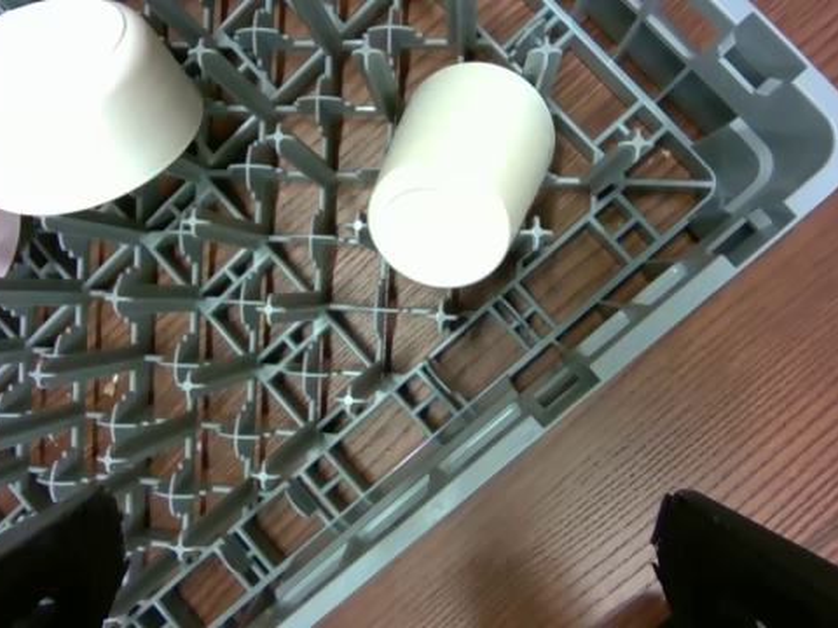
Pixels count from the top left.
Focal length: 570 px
> In the gripper's own frame, what's the up/down move from the current aim to the grey rack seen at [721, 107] in millimetres? Number only. Use signs: + is down.
-49
> How far back from the lens is the grey rack in millimetres? Number only.
259
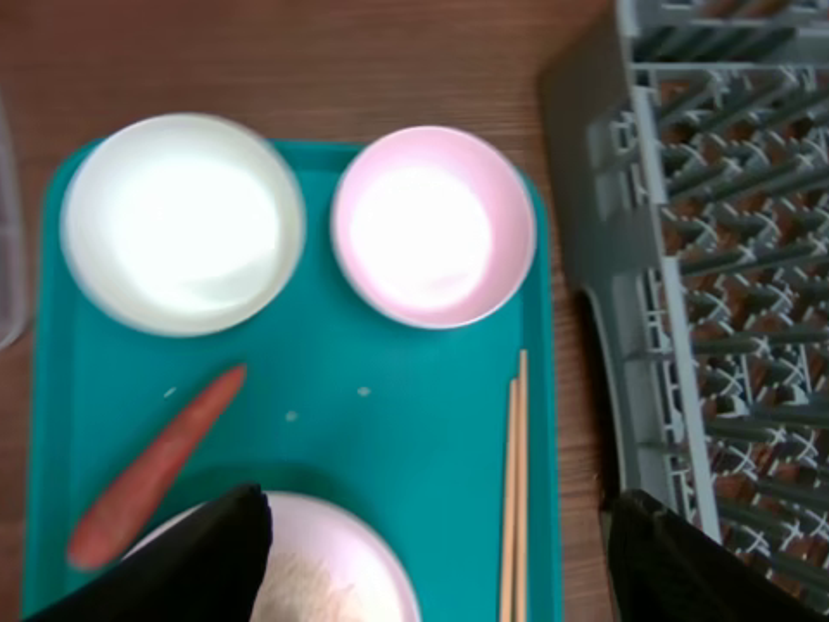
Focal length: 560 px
> In the gripper's own frame, what's the up/down move from the current aim to the carrot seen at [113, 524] in millimetres? Number only. Positive means down.
+156
> How far back from the lens is the carrot in millimetres? Number only.
291
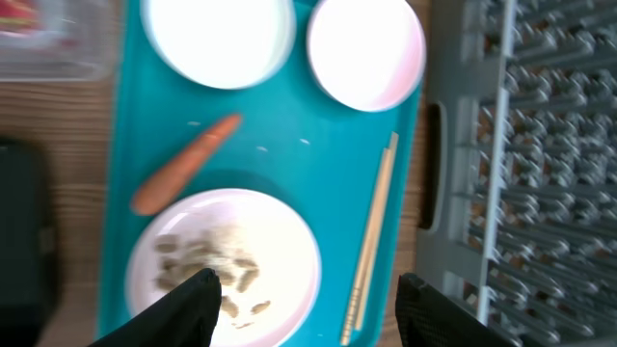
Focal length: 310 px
> How far back from the lens is the carrot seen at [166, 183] in millimetres? Number only.
282
